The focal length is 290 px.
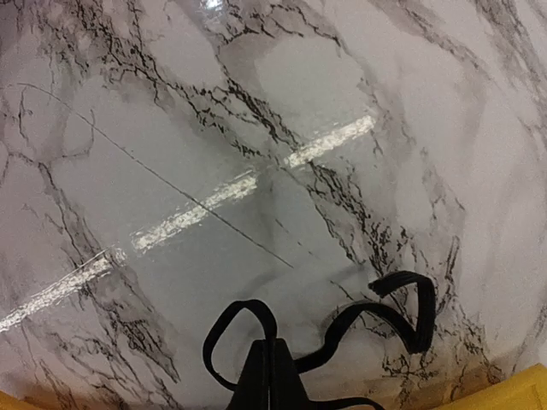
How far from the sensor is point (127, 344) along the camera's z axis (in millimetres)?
128

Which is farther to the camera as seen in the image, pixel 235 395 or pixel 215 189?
pixel 215 189

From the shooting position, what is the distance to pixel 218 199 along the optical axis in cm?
12.2

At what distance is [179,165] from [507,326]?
0.653ft

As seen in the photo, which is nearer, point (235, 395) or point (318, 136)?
point (235, 395)

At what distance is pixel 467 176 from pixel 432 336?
3.21 inches

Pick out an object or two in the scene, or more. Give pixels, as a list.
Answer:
- looped black cable (425,316)
- hair-thin dark wire (171,184)

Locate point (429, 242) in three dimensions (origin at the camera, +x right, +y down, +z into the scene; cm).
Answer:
(7.5, 1.8, 12.0)

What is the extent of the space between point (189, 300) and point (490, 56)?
0.198 metres

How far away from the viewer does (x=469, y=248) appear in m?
0.119

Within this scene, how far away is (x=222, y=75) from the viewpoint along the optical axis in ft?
0.390

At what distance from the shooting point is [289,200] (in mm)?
121

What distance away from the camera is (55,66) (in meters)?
0.121

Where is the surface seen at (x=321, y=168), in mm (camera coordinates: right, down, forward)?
(23, -14, 120)

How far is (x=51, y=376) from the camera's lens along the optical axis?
133 mm

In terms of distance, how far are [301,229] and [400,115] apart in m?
0.067

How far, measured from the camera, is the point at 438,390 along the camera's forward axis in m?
0.124
